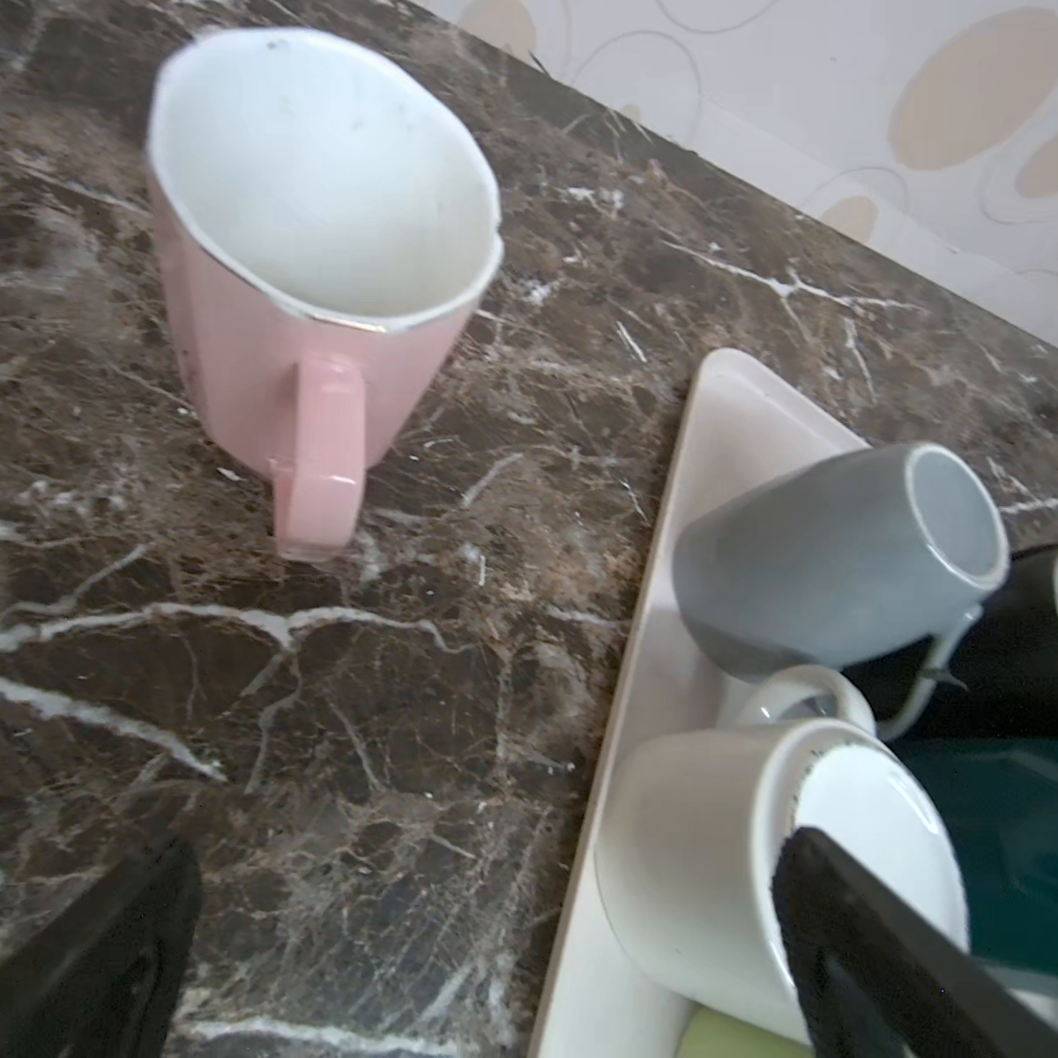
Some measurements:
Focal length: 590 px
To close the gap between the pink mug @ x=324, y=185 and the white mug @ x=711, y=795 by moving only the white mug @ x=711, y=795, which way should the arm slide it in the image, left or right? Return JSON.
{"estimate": "left"}

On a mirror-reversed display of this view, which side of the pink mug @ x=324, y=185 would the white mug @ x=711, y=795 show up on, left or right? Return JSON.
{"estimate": "left"}

